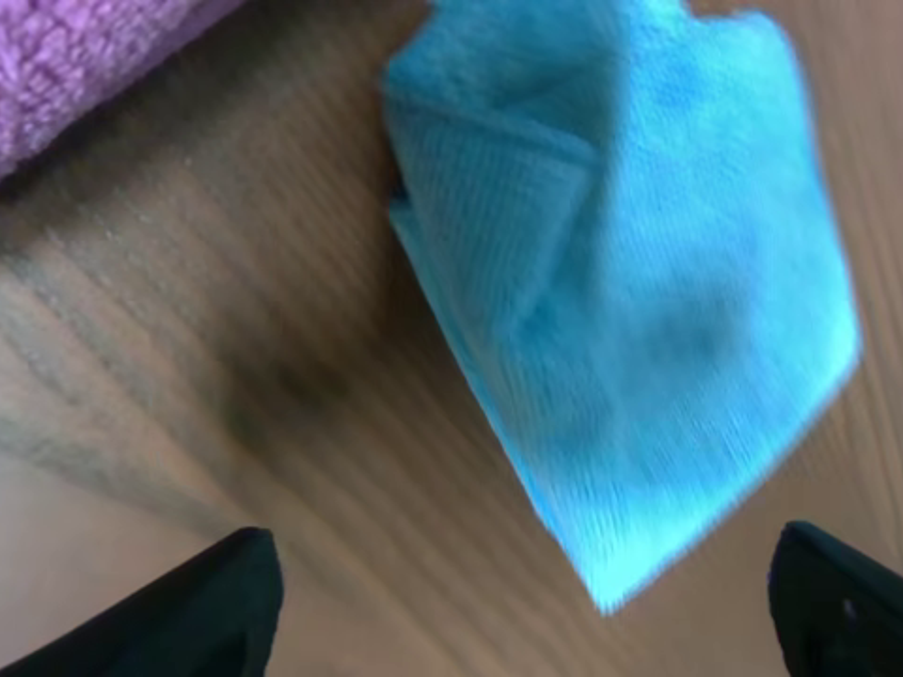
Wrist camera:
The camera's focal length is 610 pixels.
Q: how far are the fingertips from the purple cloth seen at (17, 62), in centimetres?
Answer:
9 cm.
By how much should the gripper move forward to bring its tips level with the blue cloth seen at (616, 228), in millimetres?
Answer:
74 mm.
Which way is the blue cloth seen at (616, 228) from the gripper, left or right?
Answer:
Right.
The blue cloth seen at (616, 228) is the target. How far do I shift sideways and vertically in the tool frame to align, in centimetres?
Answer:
Right by 3 cm and up by 3 cm.
